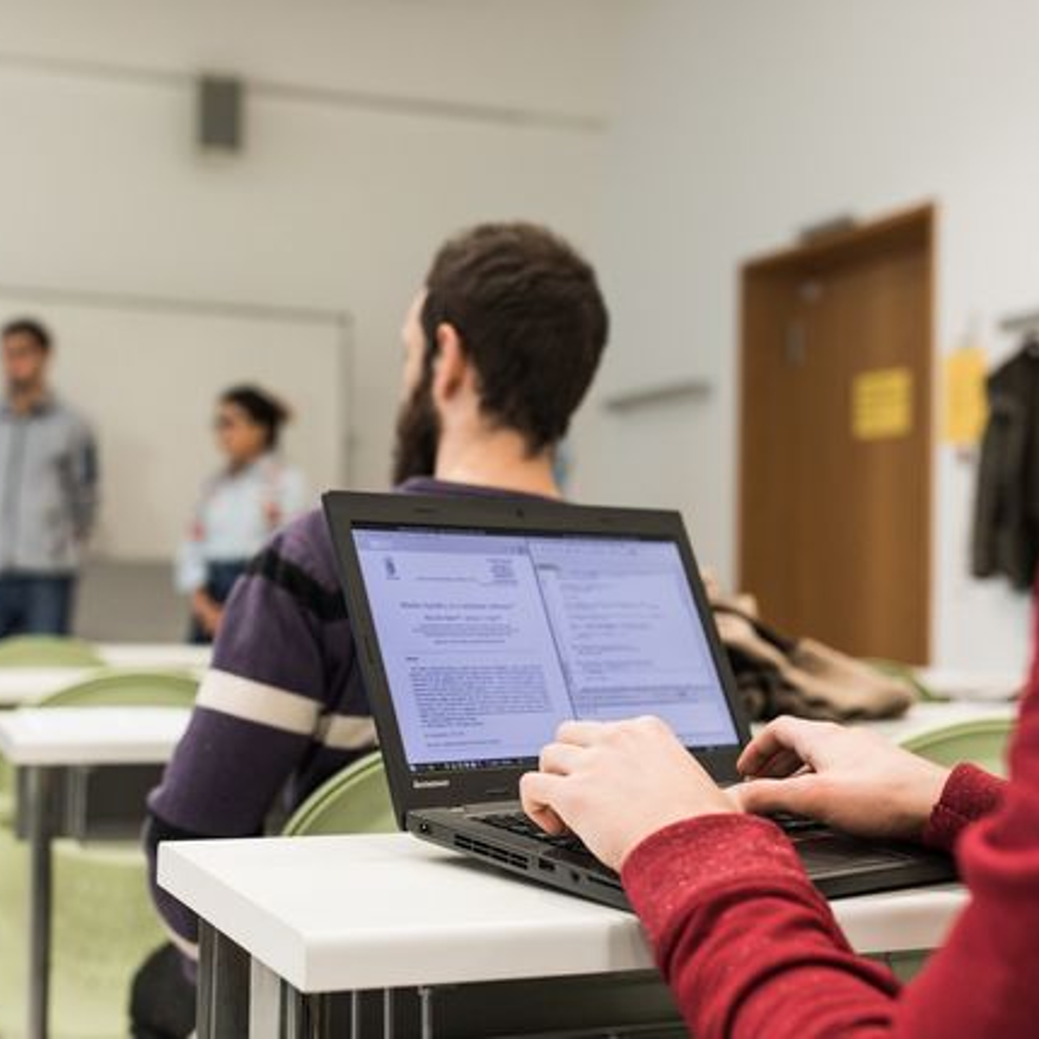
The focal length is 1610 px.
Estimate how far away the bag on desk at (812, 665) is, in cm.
177.4
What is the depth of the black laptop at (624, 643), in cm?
101.2
